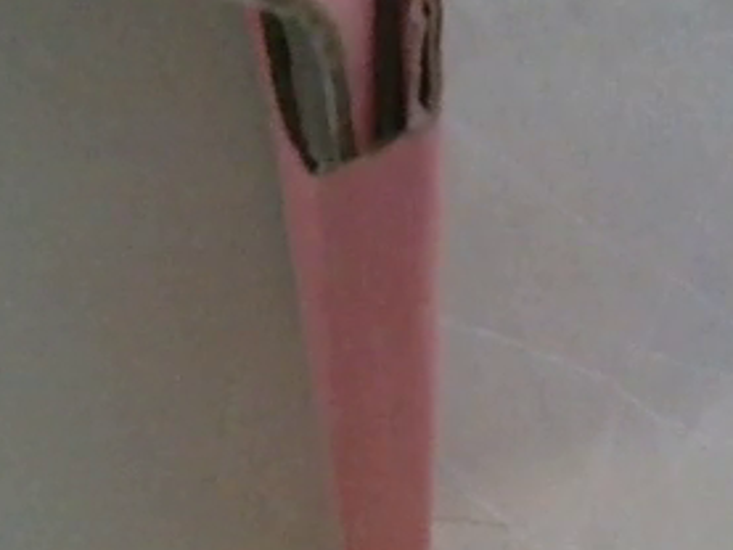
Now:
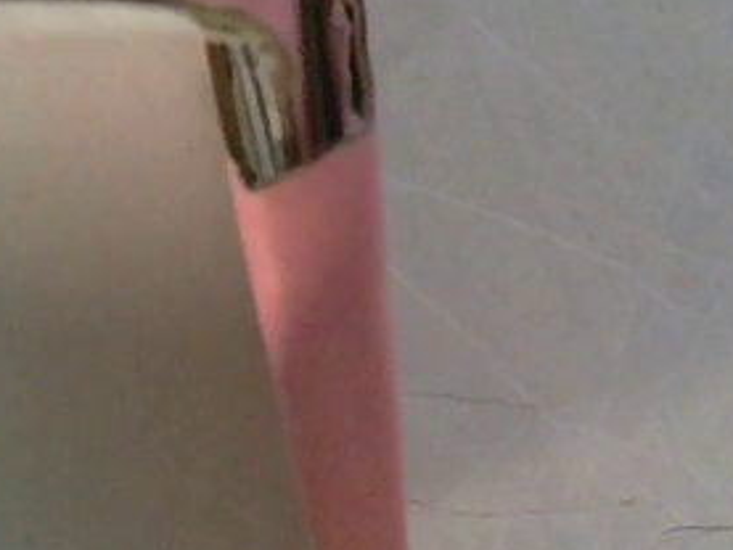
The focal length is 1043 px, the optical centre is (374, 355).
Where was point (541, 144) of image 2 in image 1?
[520, 249]
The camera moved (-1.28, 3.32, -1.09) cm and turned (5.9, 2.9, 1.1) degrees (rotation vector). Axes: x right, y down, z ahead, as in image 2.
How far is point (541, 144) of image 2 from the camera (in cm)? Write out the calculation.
Match in image 1: (520, 249)
Lens distortion: small
Corrected for the turn = (520, 249) rotated by (-5.9, -2.9, -1.1) degrees = (465, 355)
Disparity in y = 355 - 144 = 211 px
Pixels from centre = 355 - 355 = 0 px
Depth = (focal length * move down - pixels from centre * move ahead) / disparity = (1043 * 3.32 - 0 * (-1.09)) / 211 = (3462.76 - 0) / 211 = 3462.76 / 211 = 16.4 cm
